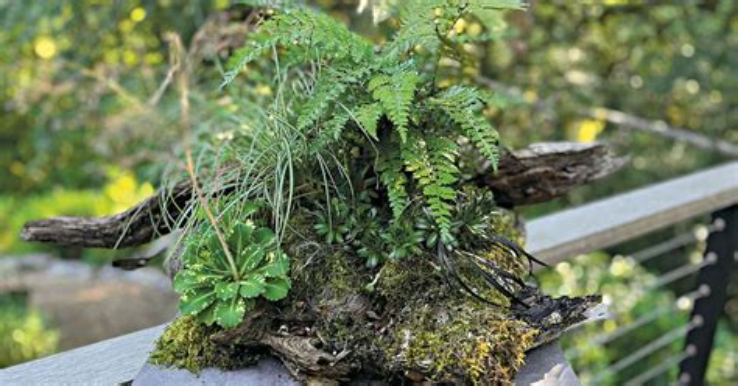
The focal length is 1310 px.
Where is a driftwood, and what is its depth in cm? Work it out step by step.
Pixel: (506, 185)
Edges: (21, 232), (623, 162)
Apparent size = √((623 − 21)² + (232 − 162)²) = 606 px
Physical size ≈ 66.4 cm
Distance = focal length × physical size ÷ apparent size = 1310 × 66.4 ÷ 606 = 143.5 cm
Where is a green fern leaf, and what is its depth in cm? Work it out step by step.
Pixel: (435, 176)
Edges: (425, 140), (449, 238)
Apparent size = √((449 − 425)² + (238 − 140)²) = 101 px
Physical size ≈ 9.0 cm
Distance = focal length × physical size ÷ apparent size = 1310 × 9.0 ÷ 101 = 116.7 cm
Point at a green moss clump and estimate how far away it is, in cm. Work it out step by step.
Pixel: (196, 347)
Edges: (156, 341), (257, 358)
Apparent size = √((257 − 156)² + (358 − 341)²) = 102 px
Physical size ≈ 9.1 cm
Distance = focal length × physical size ÷ apparent size = 1310 × 9.1 ÷ 102 = 116.9 cm
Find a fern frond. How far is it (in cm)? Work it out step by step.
Pixel: (302, 41)
Edges: (229, 59), (369, 41)
Apparent size = √((369 − 229)² + (59 − 41)²) = 141 px
Physical size ≈ 12.8 cm
Distance = focal length × physical size ÷ apparent size = 1310 × 12.8 ÷ 141 = 118.9 cm
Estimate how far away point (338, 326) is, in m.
1.133
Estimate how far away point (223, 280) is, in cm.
114.6
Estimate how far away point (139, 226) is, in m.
1.361
